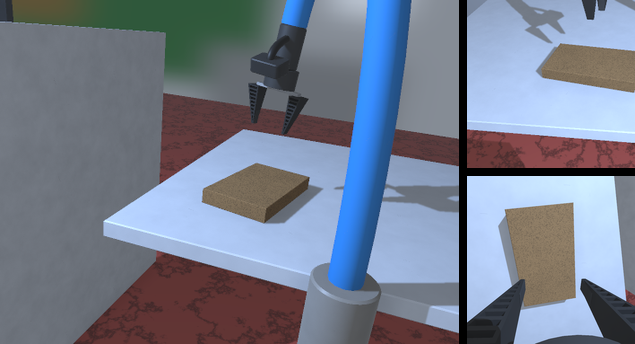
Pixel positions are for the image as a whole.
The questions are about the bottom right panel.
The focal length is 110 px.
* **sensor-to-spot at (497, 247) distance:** 23 cm
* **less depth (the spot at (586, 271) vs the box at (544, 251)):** The box at (544, 251)
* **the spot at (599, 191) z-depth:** 24 cm
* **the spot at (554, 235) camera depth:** 22 cm
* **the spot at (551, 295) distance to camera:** 26 cm
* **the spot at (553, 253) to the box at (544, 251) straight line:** 2 cm
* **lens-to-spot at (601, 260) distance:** 29 cm
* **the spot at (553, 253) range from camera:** 23 cm
